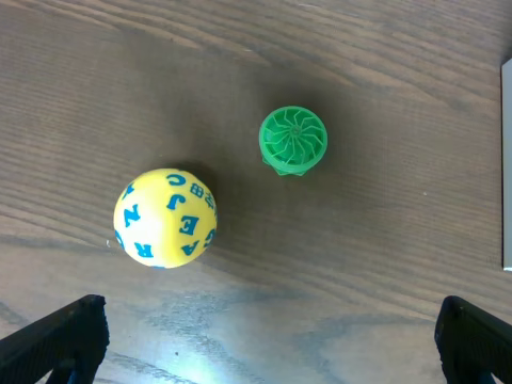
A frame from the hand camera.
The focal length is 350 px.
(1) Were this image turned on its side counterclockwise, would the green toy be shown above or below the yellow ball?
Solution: Above.
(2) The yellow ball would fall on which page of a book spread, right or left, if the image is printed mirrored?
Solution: Right.
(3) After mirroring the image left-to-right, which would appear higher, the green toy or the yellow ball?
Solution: The green toy.
